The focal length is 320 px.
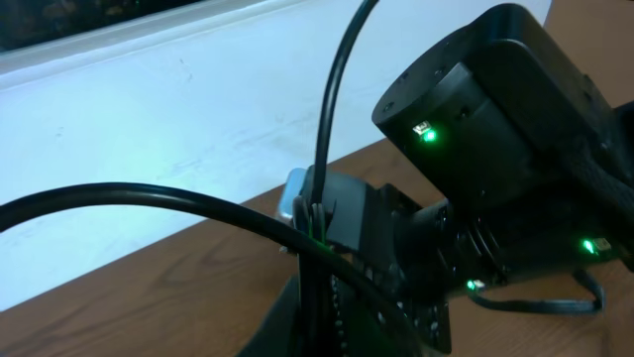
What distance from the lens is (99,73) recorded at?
0.439 metres

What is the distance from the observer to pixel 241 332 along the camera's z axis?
503 millimetres

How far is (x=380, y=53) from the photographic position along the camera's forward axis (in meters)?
0.647

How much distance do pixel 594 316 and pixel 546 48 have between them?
0.529 meters

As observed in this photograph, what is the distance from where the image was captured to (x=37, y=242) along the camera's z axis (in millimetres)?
535

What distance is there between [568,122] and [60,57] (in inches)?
21.19

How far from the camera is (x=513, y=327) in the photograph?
464 mm

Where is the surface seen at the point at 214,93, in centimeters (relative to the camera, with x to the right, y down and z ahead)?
(-17.4, -14.1, 53.1)

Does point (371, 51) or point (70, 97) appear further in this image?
point (371, 51)

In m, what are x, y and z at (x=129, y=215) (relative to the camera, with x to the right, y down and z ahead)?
(-0.351, 0.067, 0.589)

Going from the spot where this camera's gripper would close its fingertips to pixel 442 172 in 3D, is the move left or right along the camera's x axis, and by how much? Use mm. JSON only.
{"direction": "right", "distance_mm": 53}

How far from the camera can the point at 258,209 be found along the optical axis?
2.241 feet

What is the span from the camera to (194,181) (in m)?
0.614

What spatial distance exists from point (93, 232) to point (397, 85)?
2.057 feet

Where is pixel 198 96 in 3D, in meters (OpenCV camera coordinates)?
(-0.197, -0.134, 0.522)

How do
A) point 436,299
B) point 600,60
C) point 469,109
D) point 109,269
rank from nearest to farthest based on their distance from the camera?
1. point 469,109
2. point 436,299
3. point 109,269
4. point 600,60

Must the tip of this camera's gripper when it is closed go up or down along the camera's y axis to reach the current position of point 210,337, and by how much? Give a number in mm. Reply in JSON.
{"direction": "down", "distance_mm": 216}

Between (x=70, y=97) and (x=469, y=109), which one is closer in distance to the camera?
(x=469, y=109)

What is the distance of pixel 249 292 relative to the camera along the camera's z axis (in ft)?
1.807

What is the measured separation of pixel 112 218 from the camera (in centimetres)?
57.5

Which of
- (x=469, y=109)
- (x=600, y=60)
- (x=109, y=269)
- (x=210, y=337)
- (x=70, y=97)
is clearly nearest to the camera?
(x=469, y=109)

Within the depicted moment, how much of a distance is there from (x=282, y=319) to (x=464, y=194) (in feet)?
0.348

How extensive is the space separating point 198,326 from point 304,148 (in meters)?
0.391

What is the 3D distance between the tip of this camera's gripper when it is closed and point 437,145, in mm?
76

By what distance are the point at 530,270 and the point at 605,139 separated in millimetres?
67

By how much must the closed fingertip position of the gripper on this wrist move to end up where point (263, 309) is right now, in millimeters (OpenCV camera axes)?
(-91, 180, 430)
